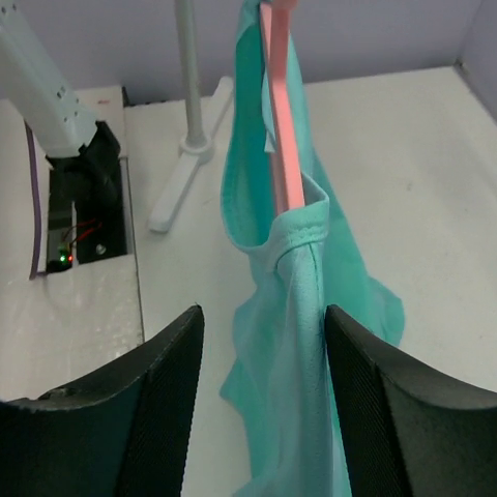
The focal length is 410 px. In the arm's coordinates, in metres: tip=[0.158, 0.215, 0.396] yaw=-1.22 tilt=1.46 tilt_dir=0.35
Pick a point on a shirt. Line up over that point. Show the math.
Shirt: at (294, 311)
Going straight down, the gripper lands at: (252, 450)
Gap right in the image ≈ 0.011 m
Gap up in the image ≈ -0.002 m
Image right, in the arm's axes = (cos(yaw), sin(yaw)) = (cos(-1.22), sin(-1.22)) = (0.344, -0.939)
Image up, in the arm's axes = (-sin(yaw), cos(yaw)) = (0.939, 0.344)
Move = gap right × image right + gap up × image up = 0.011 × (0.344, -0.939) + (-0.002) × (0.939, 0.344) = (0.002, -0.011) m
Target = tip + move = (0.158, 0.215) + (0.002, -0.011) = (0.160, 0.204) m
Length of the move = √(0.002² + (-0.011)²) = 0.011 m
Lined up already (within 0.02 m)? 0.011 < 0.02, so yes
